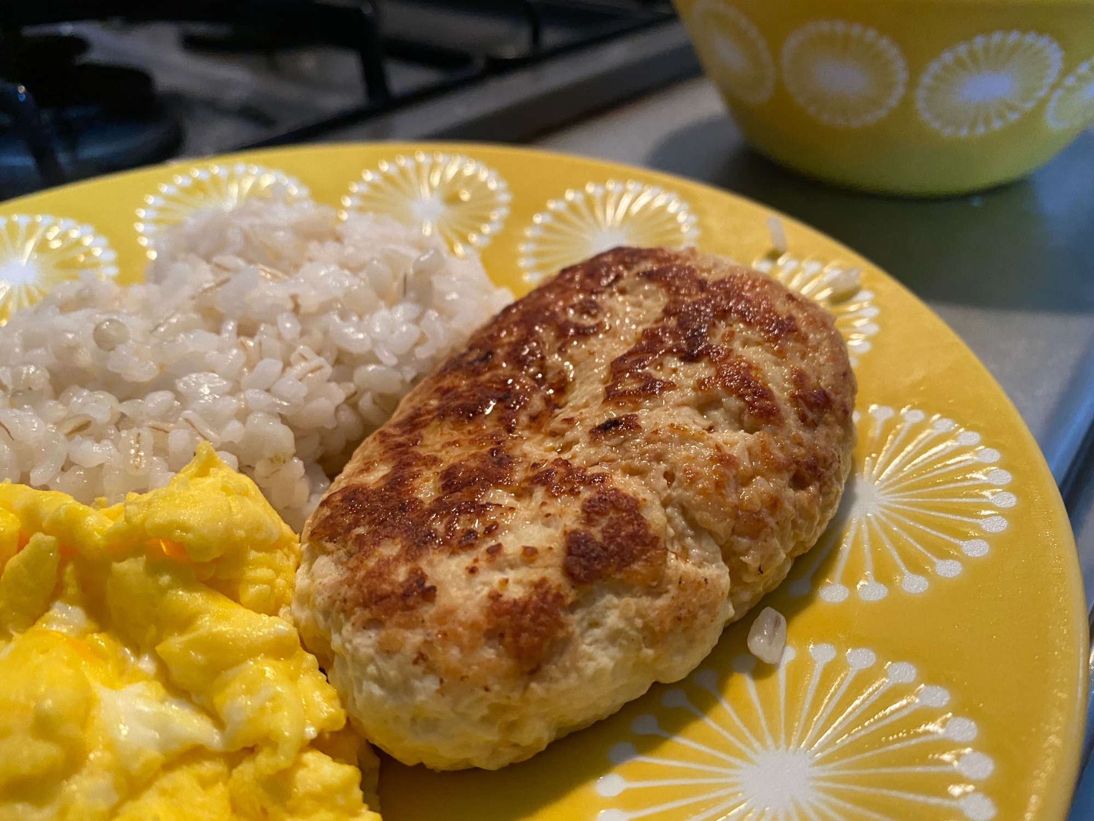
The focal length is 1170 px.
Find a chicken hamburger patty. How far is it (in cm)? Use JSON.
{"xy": [577, 506], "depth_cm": 18.3}
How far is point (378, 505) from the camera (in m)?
0.19
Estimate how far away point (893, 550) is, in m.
0.20
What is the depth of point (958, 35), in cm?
26.6
